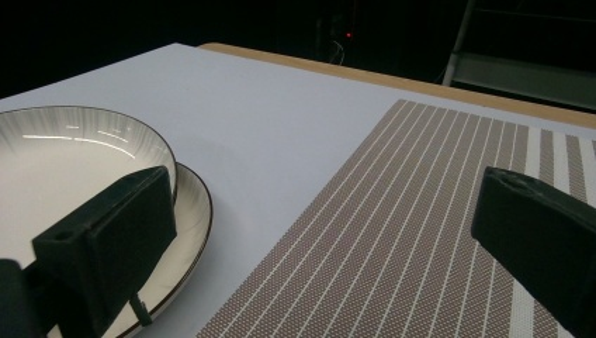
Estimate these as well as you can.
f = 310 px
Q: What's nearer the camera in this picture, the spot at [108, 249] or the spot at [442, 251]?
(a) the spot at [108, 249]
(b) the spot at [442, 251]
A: (a)
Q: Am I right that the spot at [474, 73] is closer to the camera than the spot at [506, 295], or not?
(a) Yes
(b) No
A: (b)
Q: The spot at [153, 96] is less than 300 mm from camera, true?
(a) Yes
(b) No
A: (b)
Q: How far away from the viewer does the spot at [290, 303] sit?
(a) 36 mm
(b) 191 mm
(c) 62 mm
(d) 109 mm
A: (b)
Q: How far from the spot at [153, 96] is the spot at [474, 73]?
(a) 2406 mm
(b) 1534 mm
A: (b)
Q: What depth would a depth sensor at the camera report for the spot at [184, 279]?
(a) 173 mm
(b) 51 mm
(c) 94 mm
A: (a)
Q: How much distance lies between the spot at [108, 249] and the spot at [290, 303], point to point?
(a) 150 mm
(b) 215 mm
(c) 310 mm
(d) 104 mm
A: (a)
